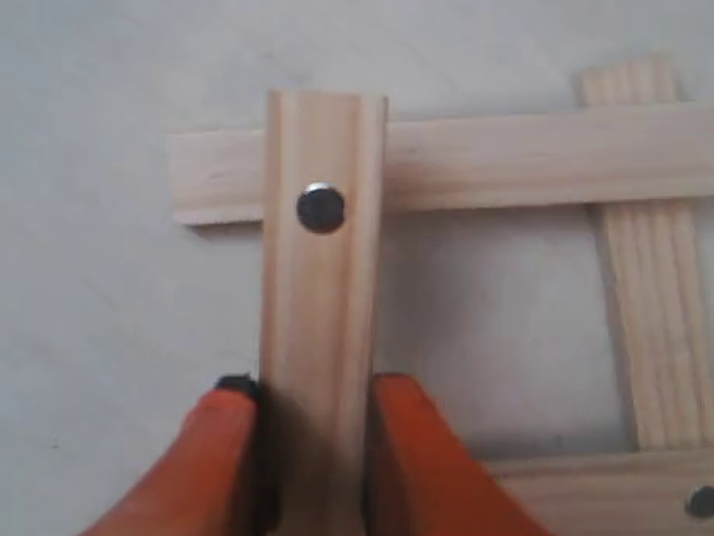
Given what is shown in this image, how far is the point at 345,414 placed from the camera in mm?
104

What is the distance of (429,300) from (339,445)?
6.9cm

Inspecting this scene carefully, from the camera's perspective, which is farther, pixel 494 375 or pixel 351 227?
pixel 494 375

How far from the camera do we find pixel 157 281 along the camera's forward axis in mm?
148

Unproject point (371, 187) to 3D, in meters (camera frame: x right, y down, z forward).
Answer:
(0.002, -0.011, 0.101)

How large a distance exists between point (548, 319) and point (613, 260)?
0.02m

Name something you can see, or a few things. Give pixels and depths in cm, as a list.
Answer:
- holed wooden stick [325,244]: 10.2 cm
- plain stick [540,160]: 14.4 cm

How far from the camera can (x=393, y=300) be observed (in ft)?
0.52

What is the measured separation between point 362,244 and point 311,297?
0.033 ft

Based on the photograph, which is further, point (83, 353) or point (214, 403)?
point (83, 353)

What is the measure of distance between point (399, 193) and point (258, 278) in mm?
34

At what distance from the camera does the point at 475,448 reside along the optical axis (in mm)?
168

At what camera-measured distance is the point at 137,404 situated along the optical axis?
0.15 metres

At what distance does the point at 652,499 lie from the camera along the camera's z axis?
0.17 m

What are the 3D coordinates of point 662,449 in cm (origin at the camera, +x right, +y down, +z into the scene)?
(6.4, 3.8, 16.7)

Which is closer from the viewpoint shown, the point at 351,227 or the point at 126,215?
the point at 351,227

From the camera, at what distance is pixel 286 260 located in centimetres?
10.3

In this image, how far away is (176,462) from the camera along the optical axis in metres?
0.09
